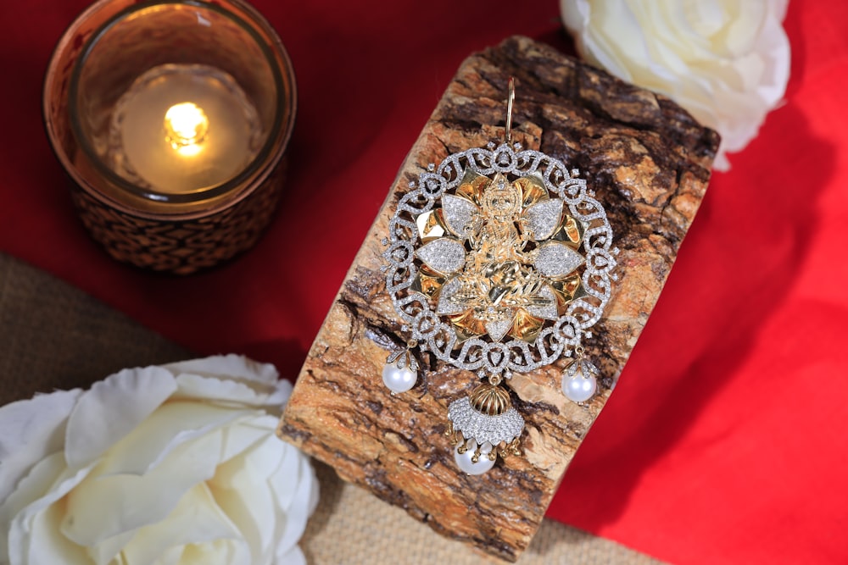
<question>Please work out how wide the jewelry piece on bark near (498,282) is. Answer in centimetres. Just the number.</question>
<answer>4.9</answer>
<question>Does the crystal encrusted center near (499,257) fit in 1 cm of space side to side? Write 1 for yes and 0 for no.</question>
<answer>0</answer>
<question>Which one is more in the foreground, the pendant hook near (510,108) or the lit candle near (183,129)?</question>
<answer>pendant hook</answer>
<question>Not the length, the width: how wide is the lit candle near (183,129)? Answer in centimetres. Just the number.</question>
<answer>3.8</answer>
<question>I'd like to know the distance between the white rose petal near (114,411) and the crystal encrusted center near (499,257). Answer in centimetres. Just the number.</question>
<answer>9.7</answer>
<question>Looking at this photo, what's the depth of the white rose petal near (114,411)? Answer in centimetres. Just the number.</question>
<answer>29.4</answer>
